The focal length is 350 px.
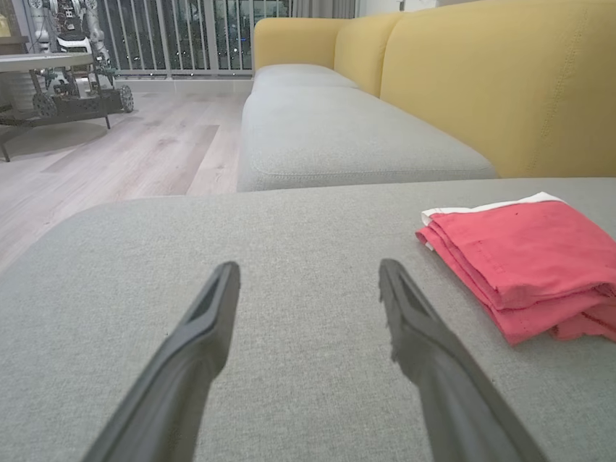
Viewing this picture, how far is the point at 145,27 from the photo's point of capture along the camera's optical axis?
11.799 feet

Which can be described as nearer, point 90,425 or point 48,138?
point 90,425

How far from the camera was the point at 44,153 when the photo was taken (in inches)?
73.37

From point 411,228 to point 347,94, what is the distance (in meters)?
1.114

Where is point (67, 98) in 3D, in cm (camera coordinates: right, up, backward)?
(-174.5, 96.3, -253.6)

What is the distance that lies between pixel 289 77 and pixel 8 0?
2.472m

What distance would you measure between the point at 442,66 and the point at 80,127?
2313 mm

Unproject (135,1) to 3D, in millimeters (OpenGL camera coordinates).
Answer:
(-1707, 2285, -3475)

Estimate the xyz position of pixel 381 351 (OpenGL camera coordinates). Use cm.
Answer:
(5.3, -8.7, -25.2)

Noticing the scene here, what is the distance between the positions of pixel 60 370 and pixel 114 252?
152mm

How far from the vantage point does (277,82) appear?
175.9 cm

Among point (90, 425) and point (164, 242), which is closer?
point (90, 425)

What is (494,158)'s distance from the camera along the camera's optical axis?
0.837m

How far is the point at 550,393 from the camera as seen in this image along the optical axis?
22.8 centimetres

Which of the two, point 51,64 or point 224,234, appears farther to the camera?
point 51,64

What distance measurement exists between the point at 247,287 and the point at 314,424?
0.433ft

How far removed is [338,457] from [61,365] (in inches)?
7.82

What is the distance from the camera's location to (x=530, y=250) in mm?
278

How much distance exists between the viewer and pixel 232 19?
362.4cm

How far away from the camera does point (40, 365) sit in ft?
0.792

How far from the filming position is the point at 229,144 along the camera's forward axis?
205.0cm

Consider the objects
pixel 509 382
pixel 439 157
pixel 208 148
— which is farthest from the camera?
pixel 208 148

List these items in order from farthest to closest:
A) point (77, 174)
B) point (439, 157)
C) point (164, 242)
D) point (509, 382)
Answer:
point (77, 174), point (439, 157), point (164, 242), point (509, 382)
